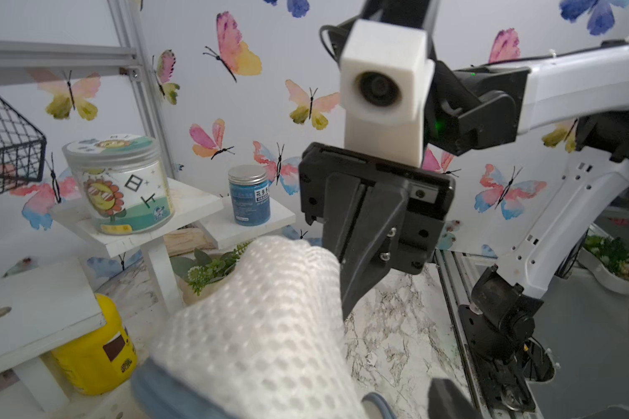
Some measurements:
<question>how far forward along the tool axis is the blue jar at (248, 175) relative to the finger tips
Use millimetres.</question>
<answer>About 391 mm.</answer>
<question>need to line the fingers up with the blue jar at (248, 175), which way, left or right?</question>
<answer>Left.</answer>
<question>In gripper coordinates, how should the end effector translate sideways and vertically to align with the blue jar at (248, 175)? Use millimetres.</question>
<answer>Left: 164 mm; down: 44 mm.</answer>
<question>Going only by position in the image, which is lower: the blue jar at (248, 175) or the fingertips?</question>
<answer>The fingertips.</answer>
